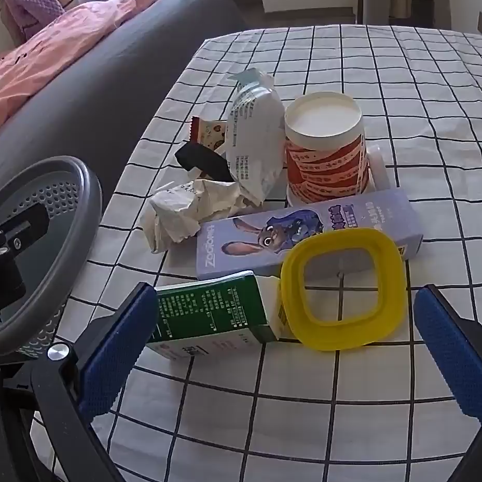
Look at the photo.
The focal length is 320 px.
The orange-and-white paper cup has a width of 5.4 cm.
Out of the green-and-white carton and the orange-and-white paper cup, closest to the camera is the green-and-white carton.
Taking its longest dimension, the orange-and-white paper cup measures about 7.7 cm.
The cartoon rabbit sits 20.8 cm from the camera.
